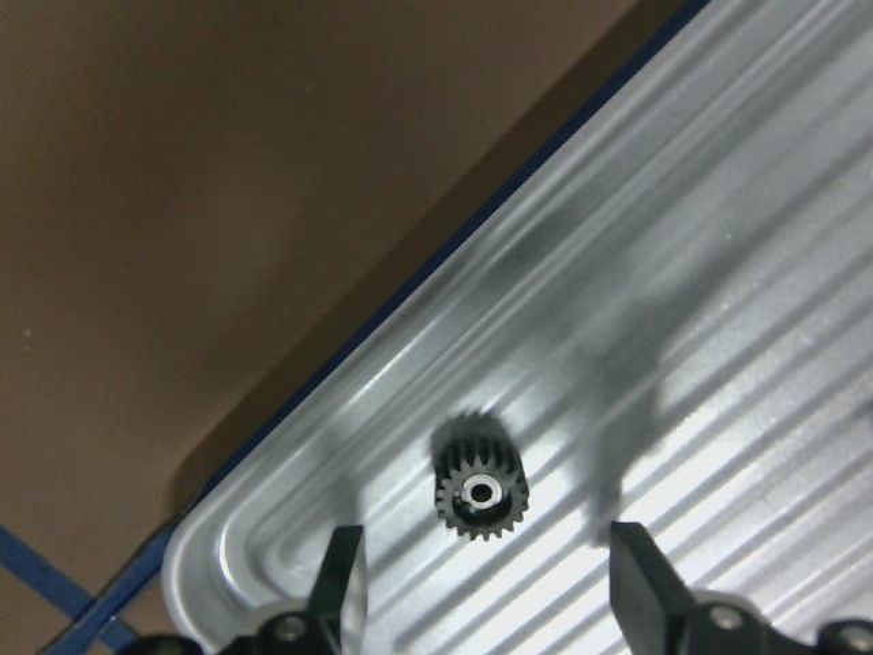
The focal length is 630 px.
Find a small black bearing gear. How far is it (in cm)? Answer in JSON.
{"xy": [483, 491], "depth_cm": 14.9}
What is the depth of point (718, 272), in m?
0.140
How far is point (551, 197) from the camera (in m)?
0.136
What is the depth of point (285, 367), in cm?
15.1
